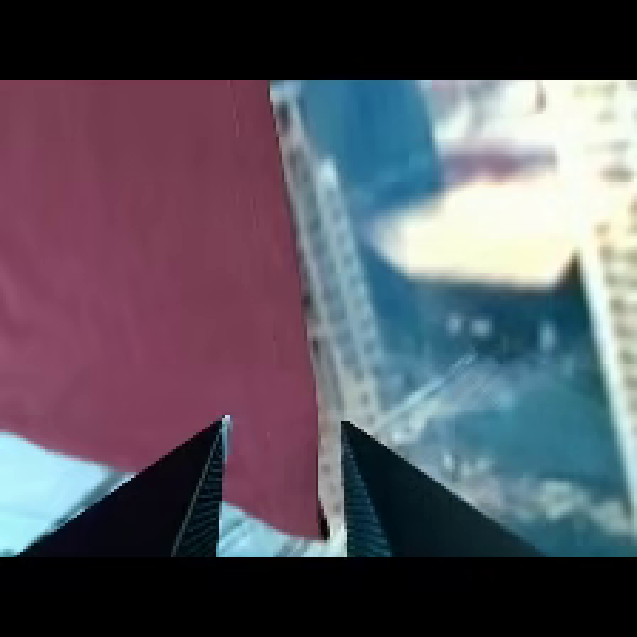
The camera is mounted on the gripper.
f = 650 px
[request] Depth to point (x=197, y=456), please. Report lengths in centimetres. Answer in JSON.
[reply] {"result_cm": 16.7}
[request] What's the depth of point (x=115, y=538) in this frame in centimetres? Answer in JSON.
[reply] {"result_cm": 12.7}
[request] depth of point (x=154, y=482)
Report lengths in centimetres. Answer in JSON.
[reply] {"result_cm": 15.0}
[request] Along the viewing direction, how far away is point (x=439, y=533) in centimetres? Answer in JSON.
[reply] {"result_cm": 12.8}
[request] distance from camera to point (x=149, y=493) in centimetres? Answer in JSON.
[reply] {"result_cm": 14.4}
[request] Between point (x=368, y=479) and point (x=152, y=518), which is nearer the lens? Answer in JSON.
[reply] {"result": "point (x=152, y=518)"}
